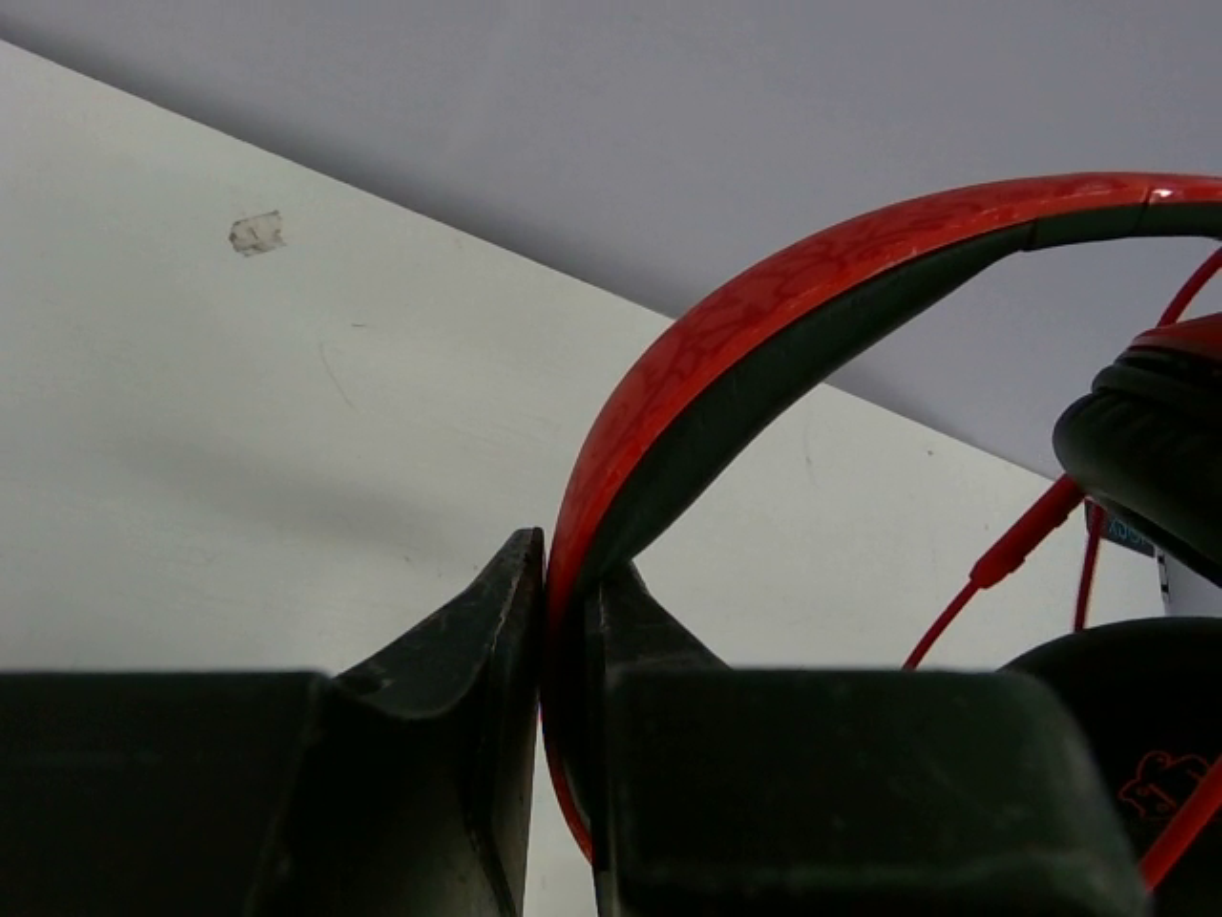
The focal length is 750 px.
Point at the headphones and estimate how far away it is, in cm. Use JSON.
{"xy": [1138, 444], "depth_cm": 12.1}
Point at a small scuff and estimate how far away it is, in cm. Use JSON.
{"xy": [256, 234], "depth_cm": 39.4}
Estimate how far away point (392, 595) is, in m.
0.382
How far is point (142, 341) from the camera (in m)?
0.356
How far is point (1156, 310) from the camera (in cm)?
43.4
